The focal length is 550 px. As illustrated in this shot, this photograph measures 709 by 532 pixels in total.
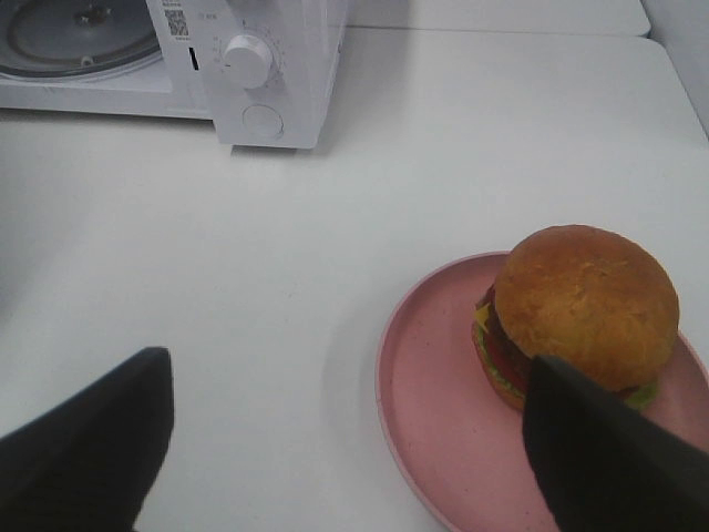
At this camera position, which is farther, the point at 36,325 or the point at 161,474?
the point at 36,325

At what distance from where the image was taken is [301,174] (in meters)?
0.495

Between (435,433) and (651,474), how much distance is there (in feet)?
0.874

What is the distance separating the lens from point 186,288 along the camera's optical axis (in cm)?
41.9

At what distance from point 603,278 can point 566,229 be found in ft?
0.137

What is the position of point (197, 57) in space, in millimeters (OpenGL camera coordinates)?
(-125, 151, -443)

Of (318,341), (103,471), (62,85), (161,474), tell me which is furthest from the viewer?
(62,85)

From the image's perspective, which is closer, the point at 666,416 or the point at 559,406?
the point at 559,406

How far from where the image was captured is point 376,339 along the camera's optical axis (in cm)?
38.1

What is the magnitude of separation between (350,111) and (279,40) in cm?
13.7

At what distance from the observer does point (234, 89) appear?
1.522ft

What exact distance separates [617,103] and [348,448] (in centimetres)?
41.8

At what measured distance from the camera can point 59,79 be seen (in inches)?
20.31

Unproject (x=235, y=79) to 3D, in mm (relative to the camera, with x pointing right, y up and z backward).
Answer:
(-94, 133, -440)

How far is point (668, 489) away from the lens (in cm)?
7.1

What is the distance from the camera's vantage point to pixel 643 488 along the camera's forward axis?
78mm

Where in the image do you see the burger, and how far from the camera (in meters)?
[578, 314], 0.280 meters

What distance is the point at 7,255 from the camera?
45.7cm

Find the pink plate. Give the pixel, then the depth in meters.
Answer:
[427, 388], 0.347 meters
